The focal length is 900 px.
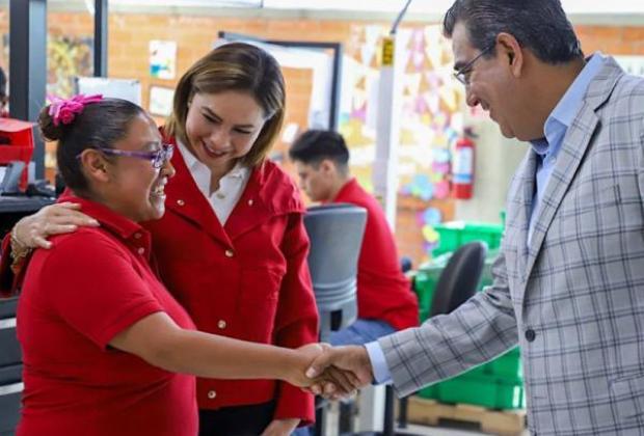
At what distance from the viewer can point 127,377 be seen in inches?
60.5

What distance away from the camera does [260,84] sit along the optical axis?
1952 mm

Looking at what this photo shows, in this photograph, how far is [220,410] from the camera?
1.93 metres

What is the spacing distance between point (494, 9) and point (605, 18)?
4.58m

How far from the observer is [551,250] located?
4.90 ft

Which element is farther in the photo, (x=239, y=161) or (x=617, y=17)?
(x=617, y=17)

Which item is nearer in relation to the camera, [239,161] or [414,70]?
[239,161]

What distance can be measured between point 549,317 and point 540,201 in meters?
0.20

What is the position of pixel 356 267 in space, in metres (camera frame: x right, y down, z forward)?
(0.13, 0.19, 3.43)

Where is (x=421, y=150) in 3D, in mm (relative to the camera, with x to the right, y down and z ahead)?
(688, -472, 6230)

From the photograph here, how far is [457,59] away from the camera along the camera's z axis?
165cm

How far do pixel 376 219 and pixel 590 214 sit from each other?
2.37 metres

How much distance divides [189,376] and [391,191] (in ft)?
8.71

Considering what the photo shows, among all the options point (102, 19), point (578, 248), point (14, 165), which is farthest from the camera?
point (102, 19)

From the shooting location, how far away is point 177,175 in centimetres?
190

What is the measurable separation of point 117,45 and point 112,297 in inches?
214

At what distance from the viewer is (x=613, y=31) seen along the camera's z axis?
5.80m

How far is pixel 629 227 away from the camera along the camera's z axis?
141cm

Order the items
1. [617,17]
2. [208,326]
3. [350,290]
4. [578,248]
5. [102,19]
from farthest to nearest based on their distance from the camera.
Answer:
[617,17], [350,290], [102,19], [208,326], [578,248]

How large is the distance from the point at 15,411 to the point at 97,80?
93 cm

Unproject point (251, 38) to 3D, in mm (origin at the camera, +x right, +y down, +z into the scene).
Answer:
(-290, -742, 3721)

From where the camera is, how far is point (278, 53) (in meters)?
3.92

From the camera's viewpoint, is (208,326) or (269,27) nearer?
(208,326)
